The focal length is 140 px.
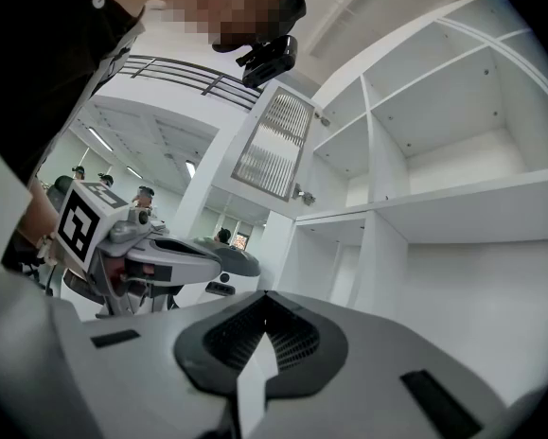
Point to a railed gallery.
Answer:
(179, 75)

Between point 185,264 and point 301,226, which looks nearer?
point 185,264

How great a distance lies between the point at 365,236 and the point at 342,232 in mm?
159

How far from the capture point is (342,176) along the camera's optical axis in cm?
63.4

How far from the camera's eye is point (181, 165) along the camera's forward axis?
3.265 metres

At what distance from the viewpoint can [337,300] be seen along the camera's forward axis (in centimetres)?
49.4

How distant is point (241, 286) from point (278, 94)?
39.76 inches

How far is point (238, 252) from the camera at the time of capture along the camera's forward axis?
2.641 feet

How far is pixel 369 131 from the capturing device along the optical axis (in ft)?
0.984

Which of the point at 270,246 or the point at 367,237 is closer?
the point at 367,237

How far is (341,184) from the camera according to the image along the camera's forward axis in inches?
24.59

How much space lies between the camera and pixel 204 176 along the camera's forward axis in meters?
1.436

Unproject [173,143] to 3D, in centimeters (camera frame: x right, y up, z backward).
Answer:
(-212.2, 164.8, -246.7)

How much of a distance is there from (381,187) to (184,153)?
3.520 m

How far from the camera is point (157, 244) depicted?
0.152m

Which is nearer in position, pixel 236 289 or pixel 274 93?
pixel 274 93

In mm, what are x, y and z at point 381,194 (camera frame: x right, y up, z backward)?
(232, 55, -267)

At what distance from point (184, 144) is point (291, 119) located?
2.915m
